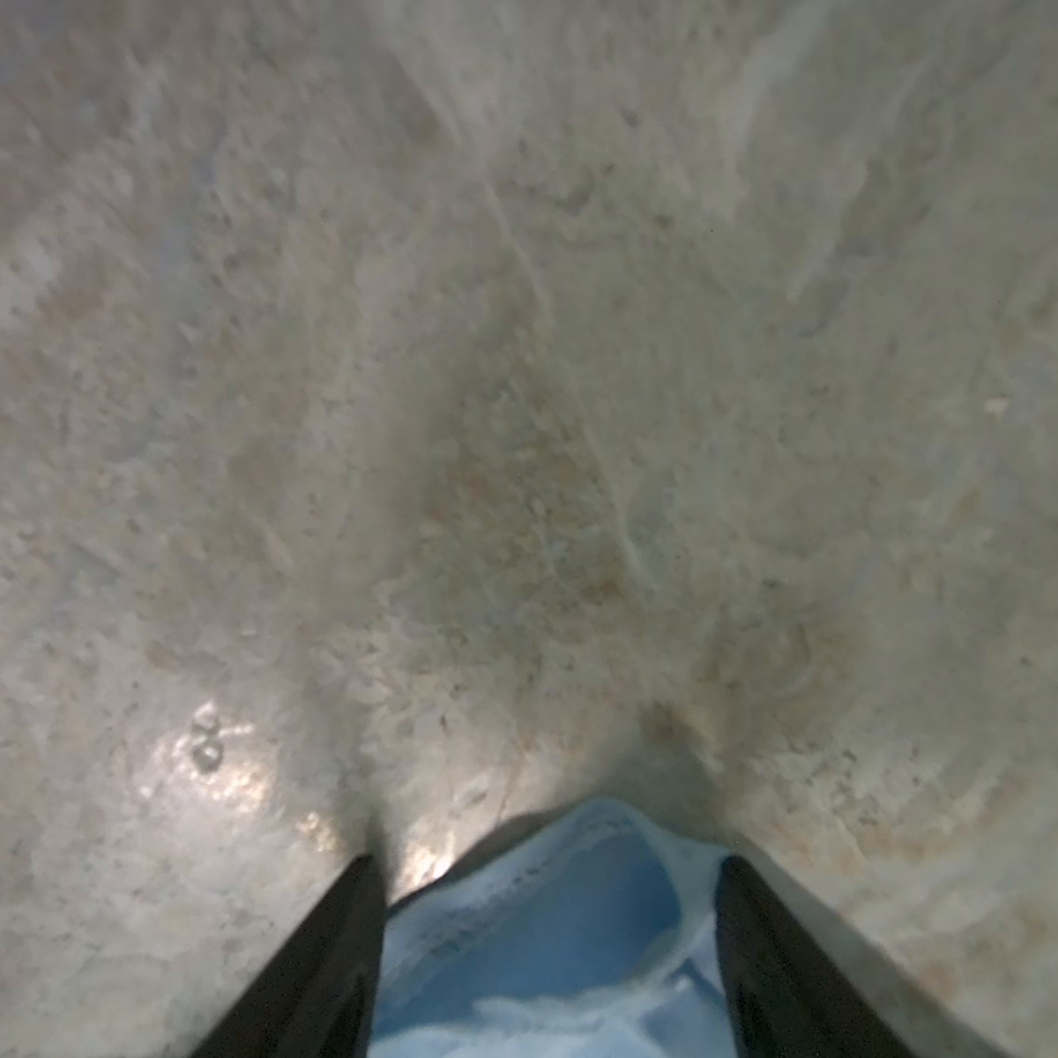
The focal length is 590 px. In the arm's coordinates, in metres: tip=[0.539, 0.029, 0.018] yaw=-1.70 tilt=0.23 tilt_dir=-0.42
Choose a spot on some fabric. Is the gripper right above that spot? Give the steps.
Fabric: at (551, 957)
Spot straight below the gripper: (541, 877)
Gap right in the image ≈ 0.000 m
Gap up in the image ≈ -0.010 m
Image right, in the arm's axes = (cos(yaw), sin(yaw)) = (cos(-1.70), sin(-1.70)) = (-0.129, -0.992)
Image up, in the arm's axes = (-sin(yaw), cos(yaw)) = (0.992, -0.129)
Move = gap right × image right + gap up × image up = 0.000 × (-0.129, -0.992) + (-0.010) × (0.992, -0.129) = (-0.010, 0.001) m
Goal = tip + move = (0.539, 0.029) + (-0.010, 0.001) = (0.529, 0.030) m
Length of the move = √((-0.010)² + 0.001²) = 0.010 m
Lined up (within 0.02 m)? 0.010 < 0.02, so yes
